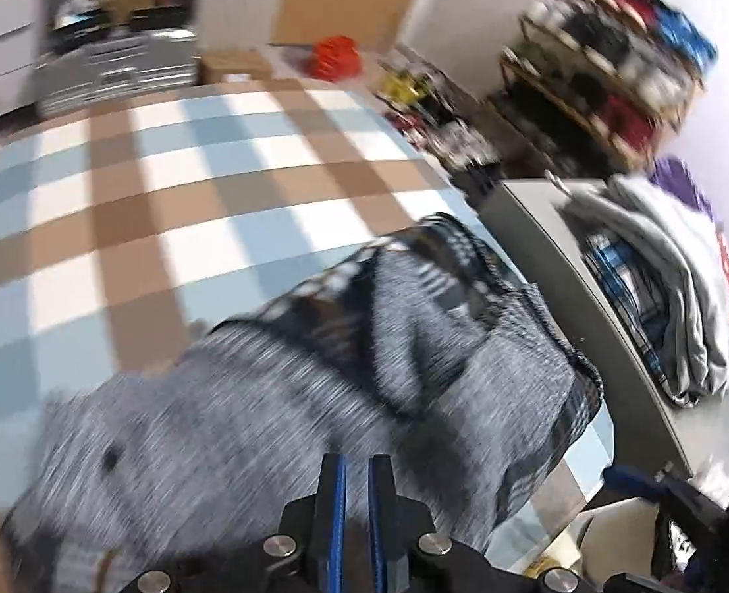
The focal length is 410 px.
Distance from pixel 481,78 to pixel 255,210 (inches)? 66
The checked worktop near 91,194 — depth (inches)? 12
Can you measure pixel 626,592 to pixel 622,488 (inches)? 4
